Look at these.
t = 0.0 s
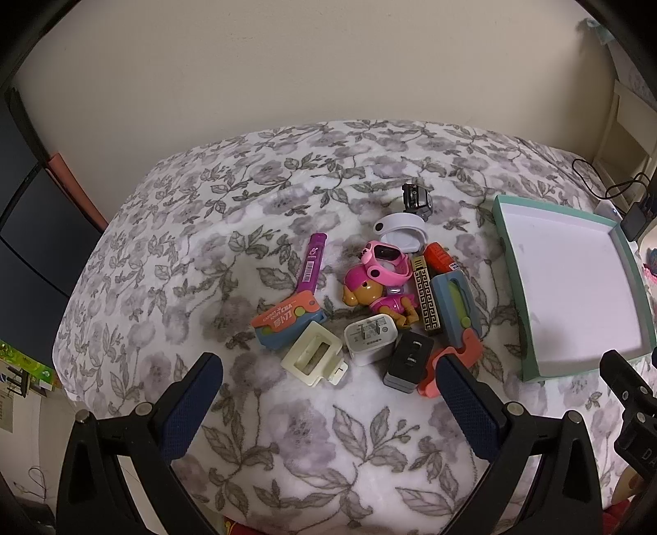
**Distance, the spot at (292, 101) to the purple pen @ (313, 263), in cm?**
45.1 centimeters.

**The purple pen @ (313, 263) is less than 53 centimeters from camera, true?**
Yep.

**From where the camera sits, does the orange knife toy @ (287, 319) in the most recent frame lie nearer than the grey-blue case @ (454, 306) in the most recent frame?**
Nope.

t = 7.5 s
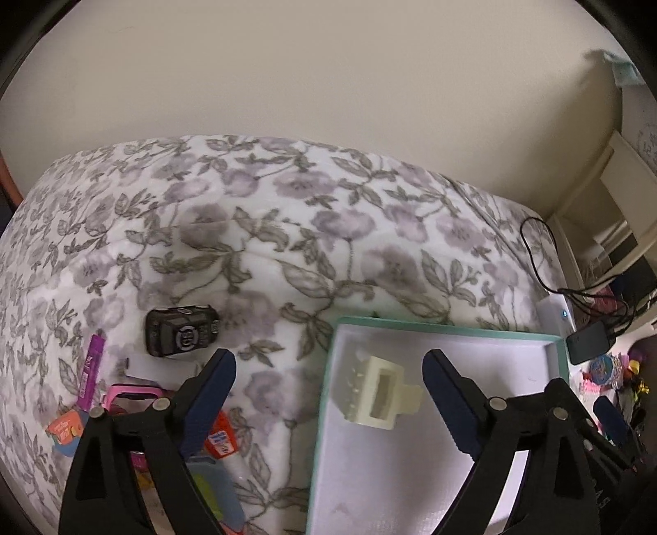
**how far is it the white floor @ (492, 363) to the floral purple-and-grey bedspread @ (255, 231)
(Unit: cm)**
28.8 centimeters.

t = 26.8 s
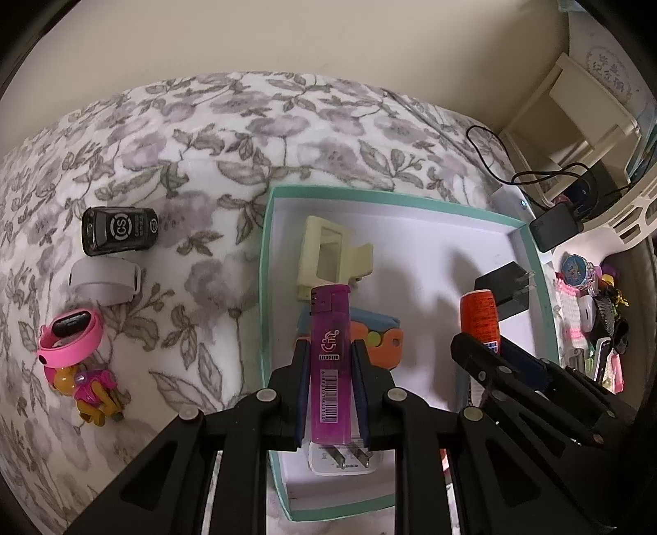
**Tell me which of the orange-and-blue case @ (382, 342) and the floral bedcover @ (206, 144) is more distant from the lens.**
The floral bedcover.

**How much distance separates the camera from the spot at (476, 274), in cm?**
22.3 centimeters.

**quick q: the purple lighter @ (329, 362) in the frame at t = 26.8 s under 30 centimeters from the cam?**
Yep.

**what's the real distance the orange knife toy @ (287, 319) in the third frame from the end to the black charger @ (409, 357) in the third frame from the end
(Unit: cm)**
12.2 centimeters.

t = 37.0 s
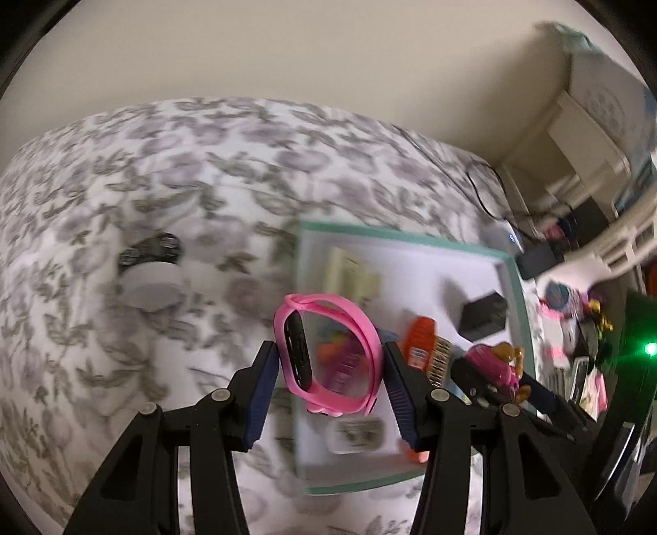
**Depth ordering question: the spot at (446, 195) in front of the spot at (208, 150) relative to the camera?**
Nope.

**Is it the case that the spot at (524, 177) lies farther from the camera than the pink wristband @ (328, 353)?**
Yep.

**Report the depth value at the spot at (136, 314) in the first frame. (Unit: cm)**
31.6 centimeters.

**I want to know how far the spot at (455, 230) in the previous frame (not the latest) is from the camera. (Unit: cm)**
23.5 centimeters.

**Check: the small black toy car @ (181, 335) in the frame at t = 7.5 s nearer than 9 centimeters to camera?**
Nope.

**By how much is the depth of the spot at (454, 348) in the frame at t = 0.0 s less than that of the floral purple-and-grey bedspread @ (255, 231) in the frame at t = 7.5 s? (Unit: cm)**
5.3 centimeters.

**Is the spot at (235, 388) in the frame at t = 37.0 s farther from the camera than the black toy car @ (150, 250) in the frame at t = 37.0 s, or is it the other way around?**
The black toy car @ (150, 250) in the frame at t = 37.0 s.

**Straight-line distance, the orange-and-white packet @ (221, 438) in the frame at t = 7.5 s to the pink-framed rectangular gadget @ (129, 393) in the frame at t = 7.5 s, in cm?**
8.2 centimeters.

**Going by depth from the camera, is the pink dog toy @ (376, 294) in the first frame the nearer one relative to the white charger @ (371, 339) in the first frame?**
Nope.

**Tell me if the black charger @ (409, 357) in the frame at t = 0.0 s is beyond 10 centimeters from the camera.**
Yep.

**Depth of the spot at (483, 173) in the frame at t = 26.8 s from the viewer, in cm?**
29.1 centimeters.

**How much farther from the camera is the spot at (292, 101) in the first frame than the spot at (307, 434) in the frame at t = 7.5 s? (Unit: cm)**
30.4 centimeters.

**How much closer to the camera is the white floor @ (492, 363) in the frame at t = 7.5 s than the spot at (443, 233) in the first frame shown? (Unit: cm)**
7.4 centimeters.

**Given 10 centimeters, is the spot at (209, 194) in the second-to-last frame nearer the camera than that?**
Nope.

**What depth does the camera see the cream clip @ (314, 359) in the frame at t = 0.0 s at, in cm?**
22.3 centimeters.

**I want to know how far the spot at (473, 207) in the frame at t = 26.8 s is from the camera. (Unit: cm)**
21.5 centimeters.

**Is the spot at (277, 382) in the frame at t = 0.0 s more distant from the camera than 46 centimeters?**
Nope.

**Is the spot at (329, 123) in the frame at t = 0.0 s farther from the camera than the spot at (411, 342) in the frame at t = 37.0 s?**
Yep.

